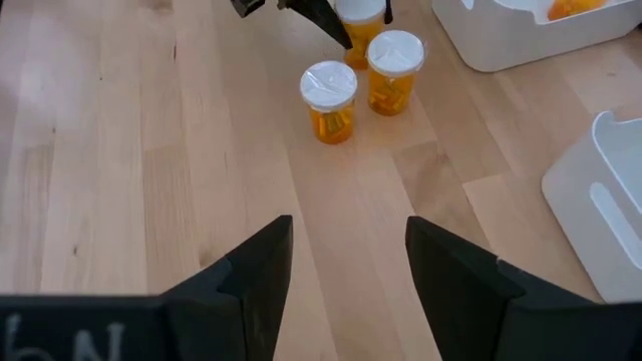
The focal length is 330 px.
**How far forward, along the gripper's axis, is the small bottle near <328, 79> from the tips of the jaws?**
17.1 centimeters

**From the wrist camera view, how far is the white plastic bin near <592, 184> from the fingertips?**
20.0 centimeters

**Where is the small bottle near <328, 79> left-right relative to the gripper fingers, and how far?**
0.6 centimeters to the left

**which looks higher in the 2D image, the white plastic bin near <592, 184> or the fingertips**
the white plastic bin near <592, 184>

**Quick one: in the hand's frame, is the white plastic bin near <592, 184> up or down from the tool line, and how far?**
2.2 centimeters down

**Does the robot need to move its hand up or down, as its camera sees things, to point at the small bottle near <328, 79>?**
up

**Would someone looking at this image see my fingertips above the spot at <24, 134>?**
no

